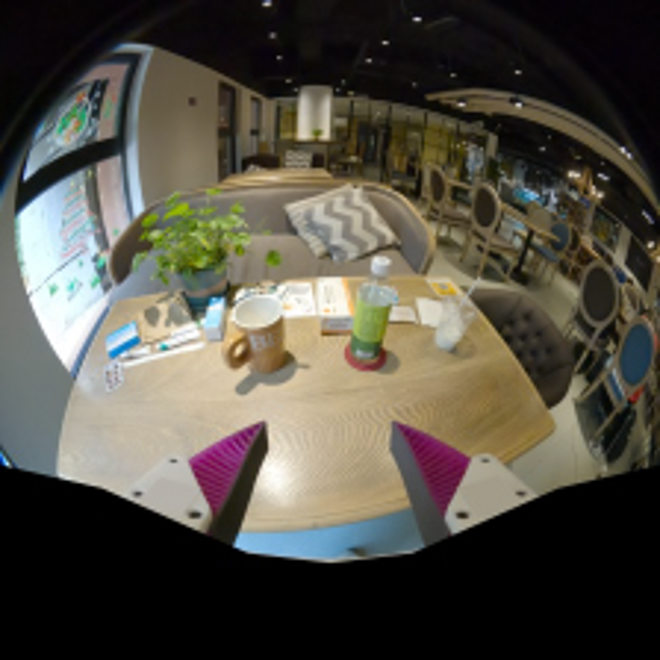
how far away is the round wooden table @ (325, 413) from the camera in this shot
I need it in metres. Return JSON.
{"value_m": 0.428}

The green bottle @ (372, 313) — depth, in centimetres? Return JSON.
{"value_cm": 42.9}

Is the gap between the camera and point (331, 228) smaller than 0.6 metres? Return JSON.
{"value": false}

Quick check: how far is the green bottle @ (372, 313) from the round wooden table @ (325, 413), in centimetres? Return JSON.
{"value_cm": 19.0}

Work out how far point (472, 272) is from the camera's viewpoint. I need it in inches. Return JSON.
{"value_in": 98.4}

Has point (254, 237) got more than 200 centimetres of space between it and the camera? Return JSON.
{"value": false}

